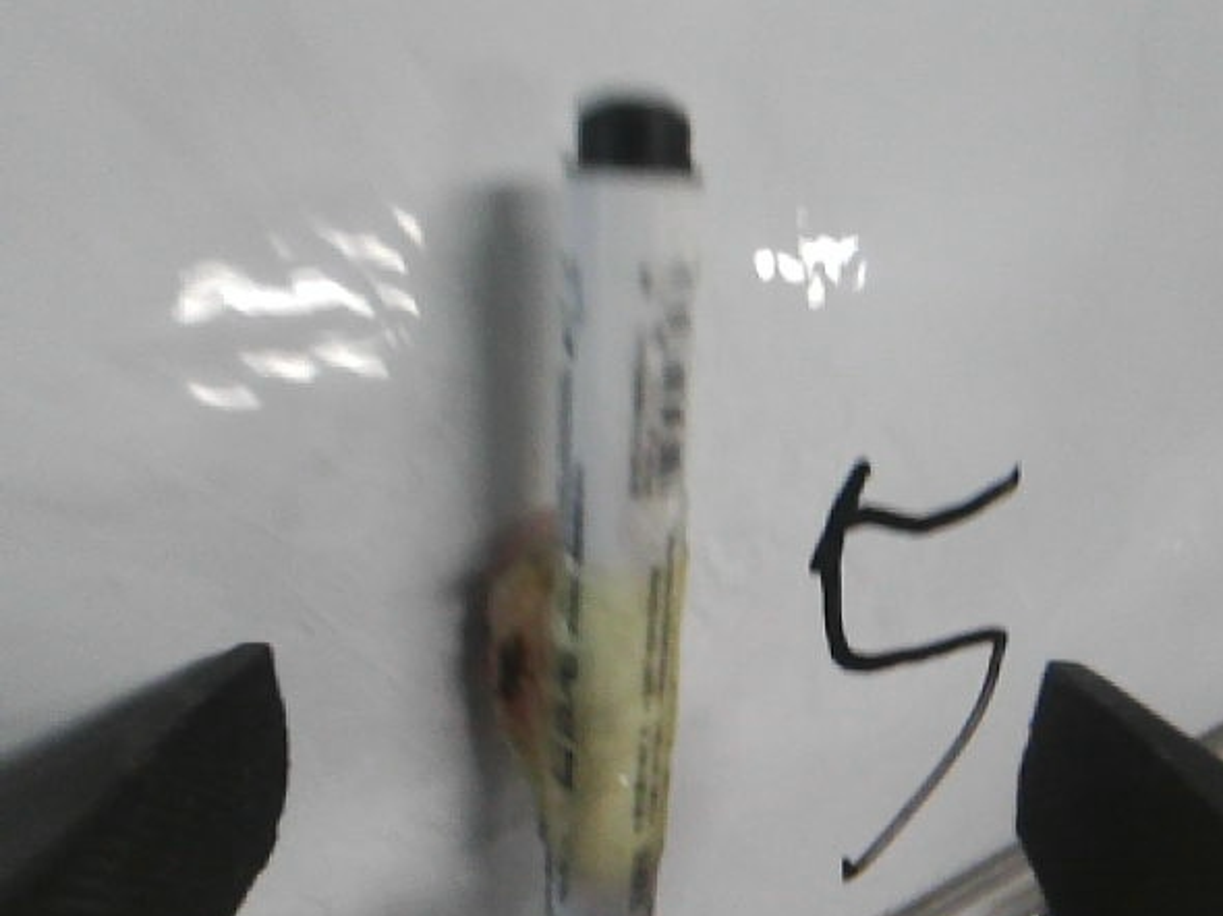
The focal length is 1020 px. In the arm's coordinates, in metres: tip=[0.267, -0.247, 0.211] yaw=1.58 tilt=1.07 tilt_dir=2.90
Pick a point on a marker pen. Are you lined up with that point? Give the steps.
Marker pen: pixel (633, 191)
Going straight down, the gripper lands at: (613, 763)
Error right in the picture ≈ -0.023 m
Error up in the picture ≈ 0.040 m
Picture right, in the arm's axes = (cos(yaw), sin(yaw)) = (cos(1.58), sin(1.58)) = (-0.009, 1.000)
Picture up, in the arm's axes = (-sin(yaw), cos(yaw)) = (-1.000, -0.009)
Move = error right × picture right + error up × picture up = -0.023 × (-0.009, 1.000) + 0.040 × (-1.000, -0.009) = (-0.040, -0.023) m
Target = tip + move = (0.267, -0.247) + (-0.040, -0.023) = (0.227, -0.270) m
Length of the move = √((-0.040)² + (-0.023)²) = 0.046 m
Lined up (within 0.02 m)? 0.046 ≥ 0.02, so no
